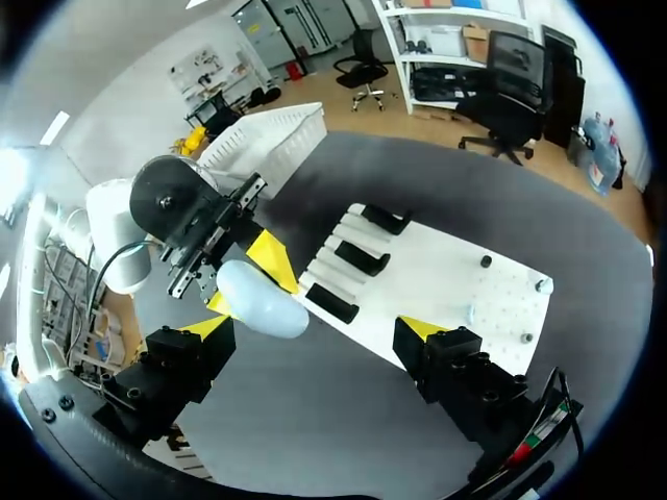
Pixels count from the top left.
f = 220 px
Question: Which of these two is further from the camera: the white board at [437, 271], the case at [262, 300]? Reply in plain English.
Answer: The white board lies farther out.

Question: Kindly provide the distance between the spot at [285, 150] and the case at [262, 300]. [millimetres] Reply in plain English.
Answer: Just about 354 millimeters.

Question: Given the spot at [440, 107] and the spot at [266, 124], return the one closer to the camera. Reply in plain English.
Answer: It's the spot at [266, 124].

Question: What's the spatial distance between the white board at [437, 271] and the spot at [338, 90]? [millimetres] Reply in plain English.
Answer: Around 3095 millimeters.

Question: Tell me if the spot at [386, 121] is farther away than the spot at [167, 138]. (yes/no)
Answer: No.

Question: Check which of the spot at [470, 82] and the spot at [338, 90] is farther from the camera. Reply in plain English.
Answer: It's the spot at [338, 90].

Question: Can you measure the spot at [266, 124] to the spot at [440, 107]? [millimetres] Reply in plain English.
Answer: It's about 1757 millimeters.

